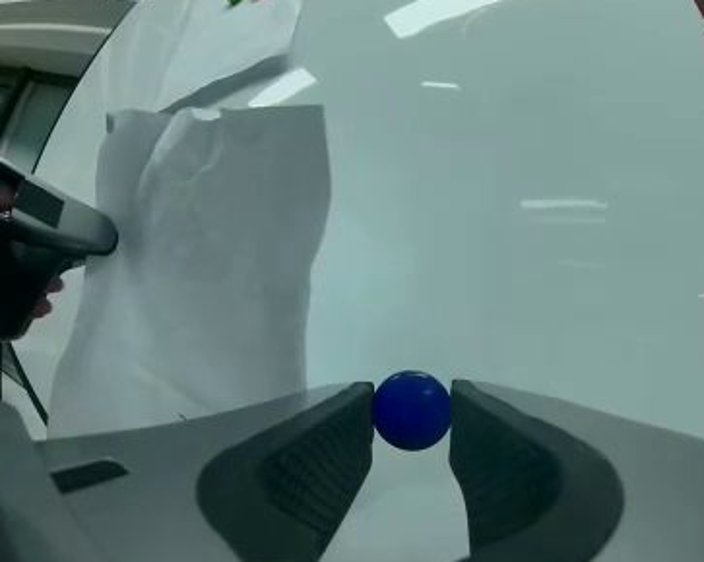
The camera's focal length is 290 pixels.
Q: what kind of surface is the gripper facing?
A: A smooth, glossy, pale surface that reflects the lights.
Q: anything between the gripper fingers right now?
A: Yes, a ball-shaped object.
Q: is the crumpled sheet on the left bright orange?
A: No, it's white or pale grey.
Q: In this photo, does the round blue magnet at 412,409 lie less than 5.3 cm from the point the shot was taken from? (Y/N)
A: N
